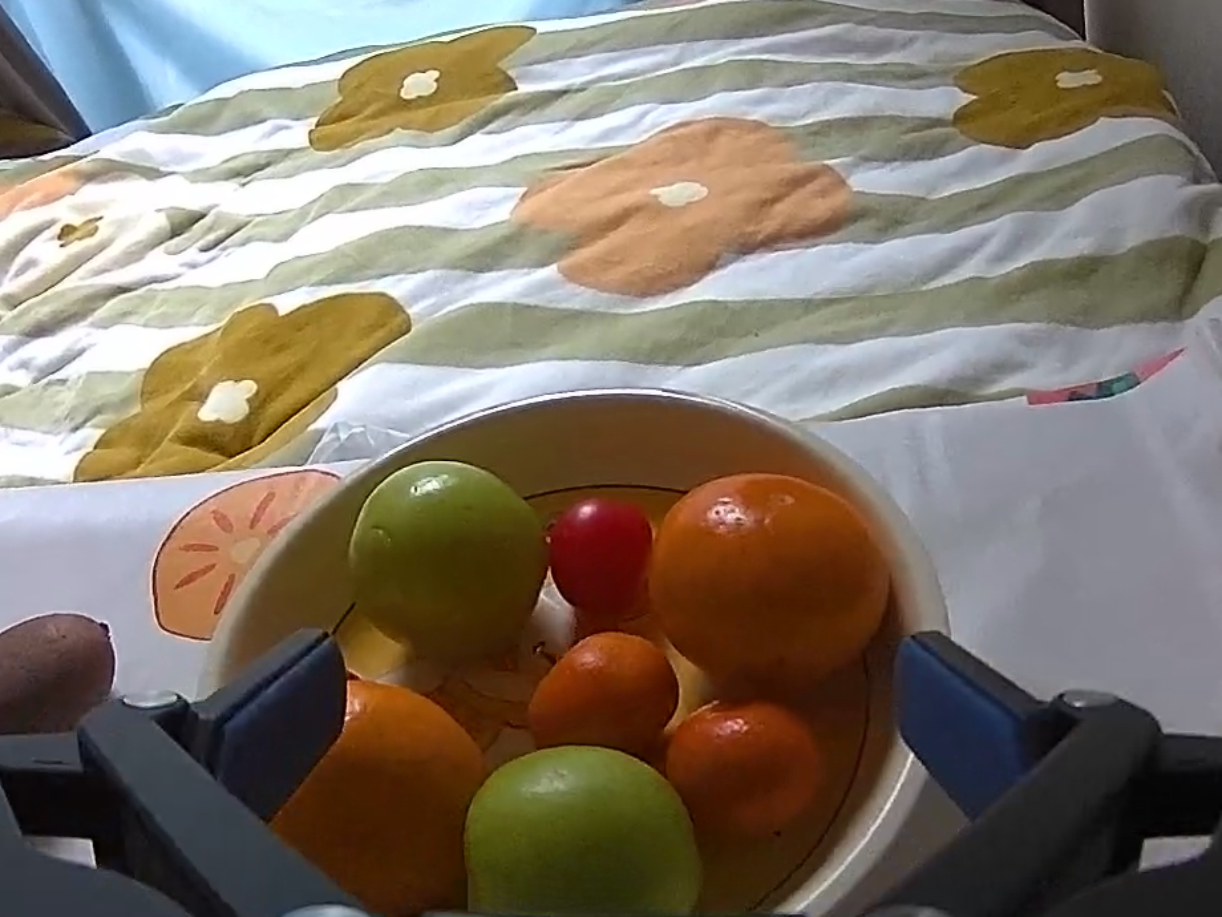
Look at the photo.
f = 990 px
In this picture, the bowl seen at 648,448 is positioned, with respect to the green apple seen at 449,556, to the right.
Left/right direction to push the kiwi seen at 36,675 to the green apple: right.
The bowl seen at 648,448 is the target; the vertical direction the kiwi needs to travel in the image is up.
